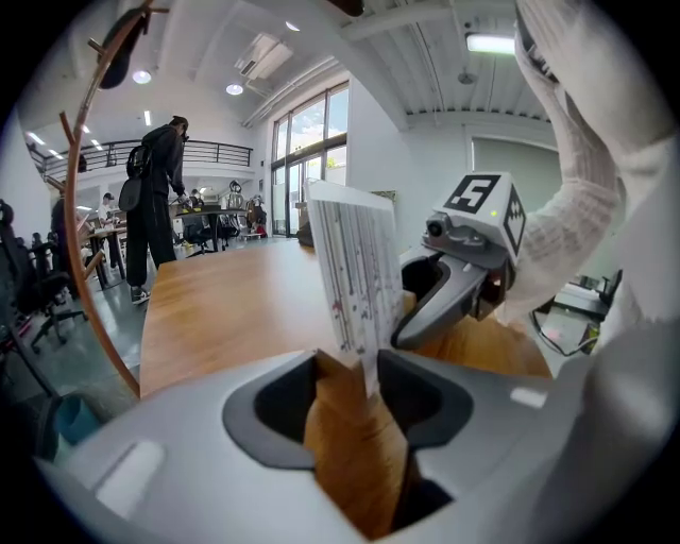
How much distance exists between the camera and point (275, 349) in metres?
0.155

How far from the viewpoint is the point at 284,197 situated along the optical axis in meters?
4.569

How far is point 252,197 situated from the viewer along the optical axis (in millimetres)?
4981

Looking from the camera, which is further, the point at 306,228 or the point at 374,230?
the point at 306,228

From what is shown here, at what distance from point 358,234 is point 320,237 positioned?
0.091 ft

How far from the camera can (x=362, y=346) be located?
0.086 metres

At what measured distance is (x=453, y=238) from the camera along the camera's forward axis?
0.452 feet

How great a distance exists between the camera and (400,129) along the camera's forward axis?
7.116 feet

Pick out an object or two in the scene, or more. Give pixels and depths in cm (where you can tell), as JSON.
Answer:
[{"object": "person", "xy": [155, 207]}, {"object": "card", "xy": [356, 265], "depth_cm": 8.5}]

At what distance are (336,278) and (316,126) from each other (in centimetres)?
513.8

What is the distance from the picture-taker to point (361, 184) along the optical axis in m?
2.934

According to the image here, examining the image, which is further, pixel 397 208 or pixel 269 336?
pixel 397 208

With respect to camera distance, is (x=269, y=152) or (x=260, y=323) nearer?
(x=260, y=323)

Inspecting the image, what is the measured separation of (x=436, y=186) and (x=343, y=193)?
2.994 m

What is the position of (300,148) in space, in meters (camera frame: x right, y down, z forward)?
(-1.214, -3.534, 3.821)

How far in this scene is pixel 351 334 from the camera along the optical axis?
0.265 feet

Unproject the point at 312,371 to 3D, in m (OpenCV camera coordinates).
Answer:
(-0.017, 0.056, 0.081)

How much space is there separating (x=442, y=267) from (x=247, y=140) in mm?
7102
